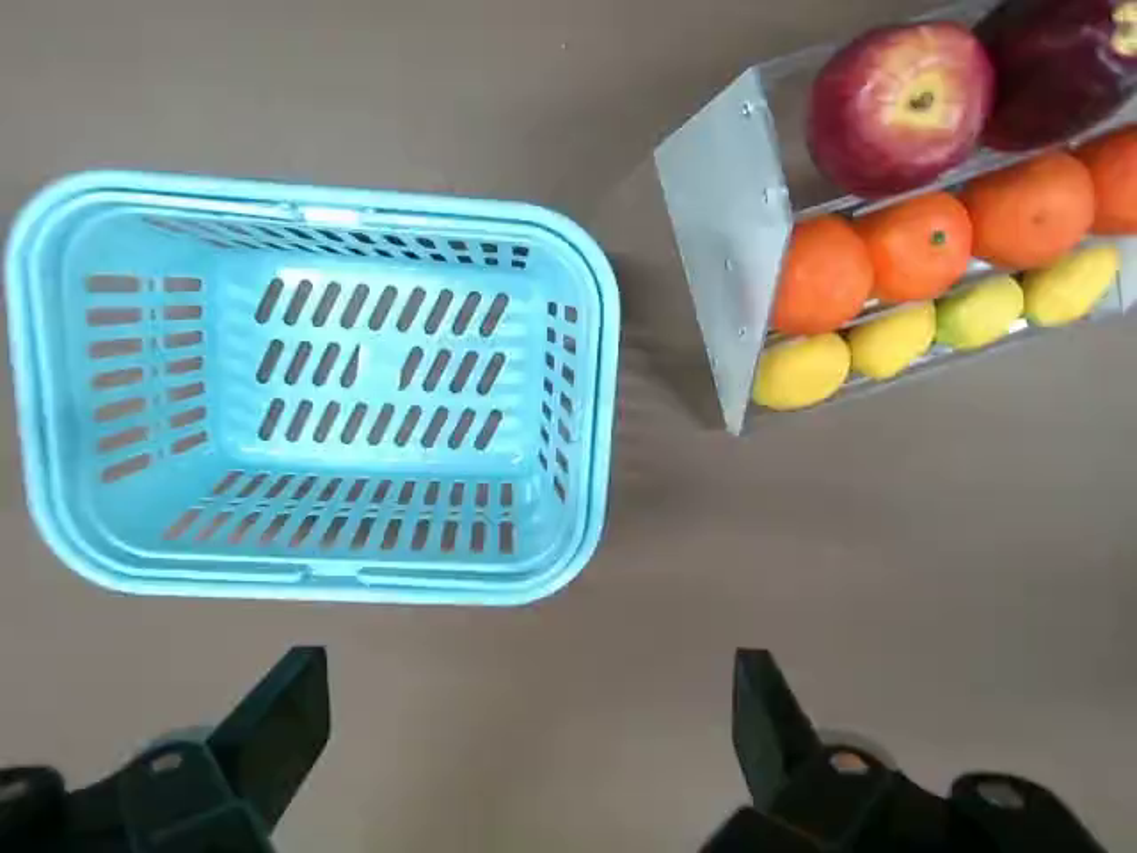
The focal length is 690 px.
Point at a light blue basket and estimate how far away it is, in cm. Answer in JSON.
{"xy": [294, 391], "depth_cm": 55.4}
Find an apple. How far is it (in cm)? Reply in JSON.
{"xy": [901, 98], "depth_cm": 30.5}
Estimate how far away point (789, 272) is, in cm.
41.6
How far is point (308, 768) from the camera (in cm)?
12.8
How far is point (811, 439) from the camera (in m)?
0.605
